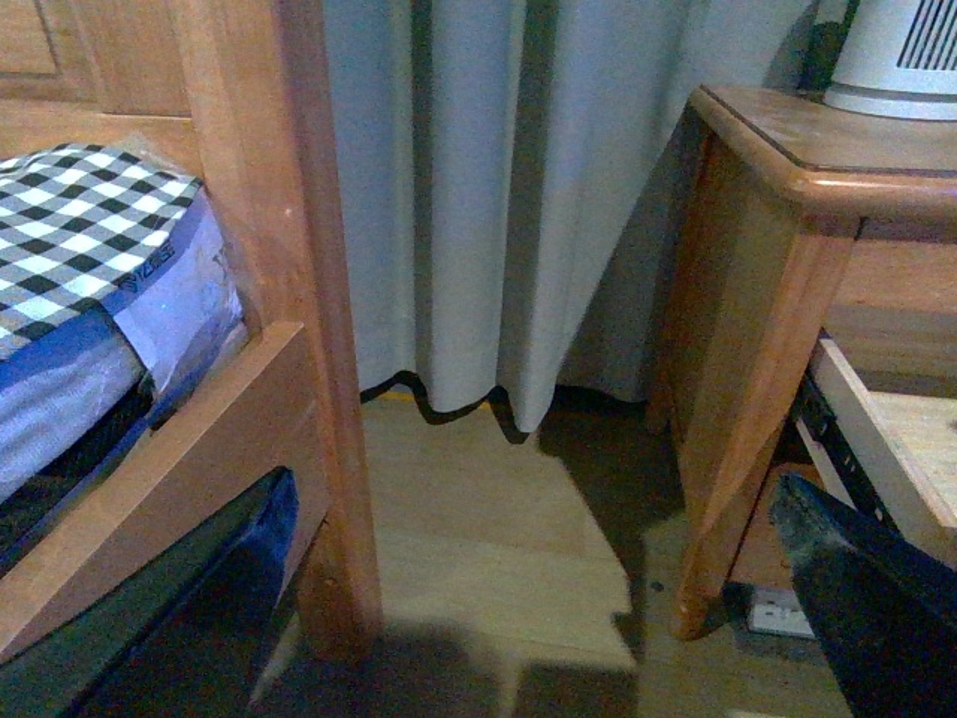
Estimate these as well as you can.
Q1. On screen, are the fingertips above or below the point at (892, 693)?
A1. The fingertips appear above the point at (892, 693) in the picture.

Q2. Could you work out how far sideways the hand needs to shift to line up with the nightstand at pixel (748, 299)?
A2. For the nightstand at pixel (748, 299): 200 mm right.

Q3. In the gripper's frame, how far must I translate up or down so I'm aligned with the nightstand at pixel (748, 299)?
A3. You'd move 115 mm down.

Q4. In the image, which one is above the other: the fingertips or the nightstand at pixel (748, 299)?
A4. The nightstand at pixel (748, 299) appears above the fingertips in the image.

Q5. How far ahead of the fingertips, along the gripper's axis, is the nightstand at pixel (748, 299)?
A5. 345 mm ahead.

